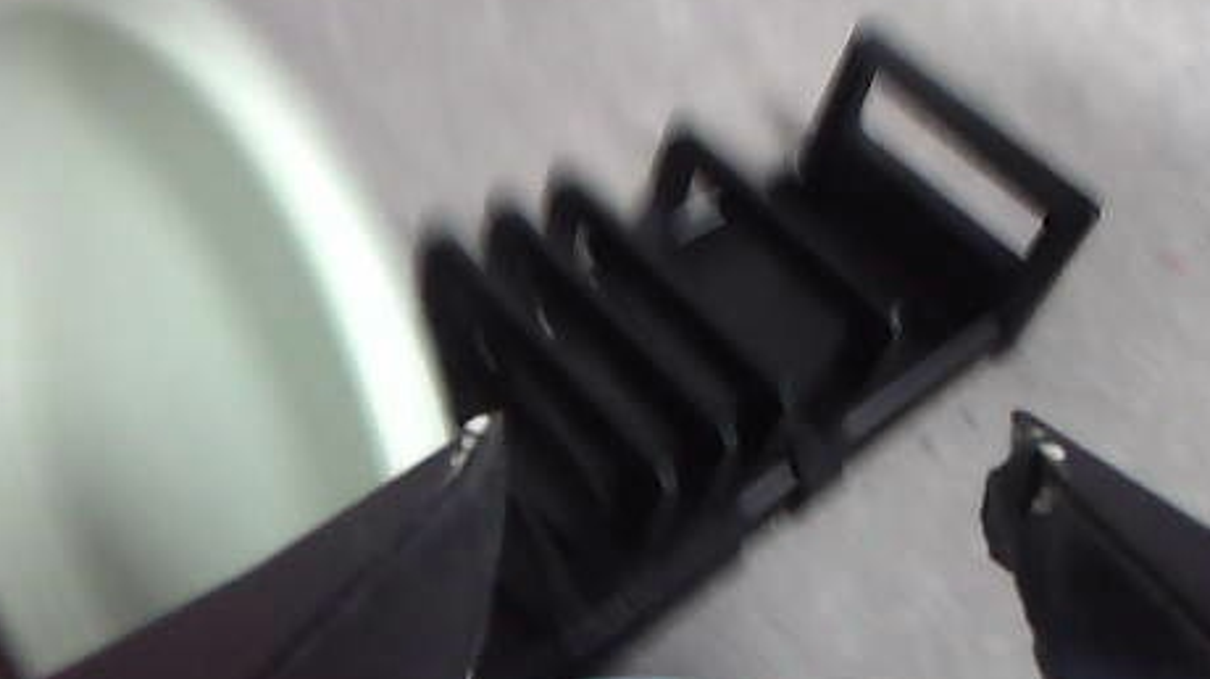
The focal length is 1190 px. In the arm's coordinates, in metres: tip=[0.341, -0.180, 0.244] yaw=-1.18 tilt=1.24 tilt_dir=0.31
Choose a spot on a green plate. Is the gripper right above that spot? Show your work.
Green plate: at (106, 317)
Spot straight below the gripper: below the picture
Offset right in the picture ≈ -0.123 m
Offset up in the picture ≈ 0.116 m
Picture right, in the arm's axes = (cos(yaw), sin(yaw)) = (cos(-1.18), sin(-1.18)) = (0.381, -0.925)
Picture up, in the arm's axes = (-sin(yaw), cos(yaw)) = (0.925, 0.381)
Move = offset right * picture right + offset up * picture up = -0.123 * (0.381, -0.925) + 0.116 * (0.925, 0.381) = (0.060, 0.158) m
Target = tip + move = (0.341, -0.180) + (0.060, 0.158) = (0.401, -0.022) m
Length of the move = sqrt(0.060^2 + 0.158^2) = 0.169 m
Lined up (within 0.02 m)? 0.169 >= 0.02, so no
